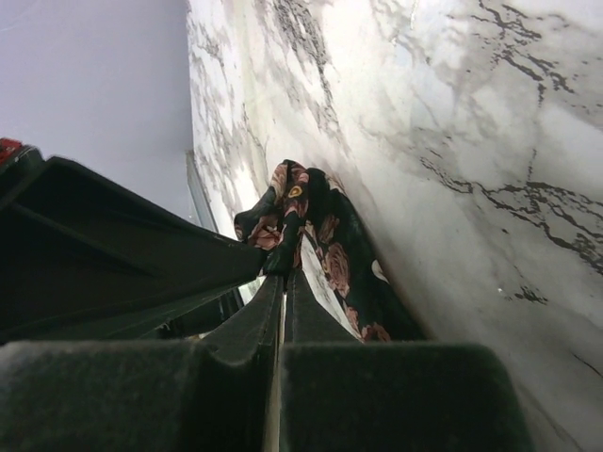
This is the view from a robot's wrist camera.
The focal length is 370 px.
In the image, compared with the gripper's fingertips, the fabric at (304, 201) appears higher.
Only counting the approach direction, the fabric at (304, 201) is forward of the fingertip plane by 0.028 m.
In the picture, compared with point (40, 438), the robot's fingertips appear higher.
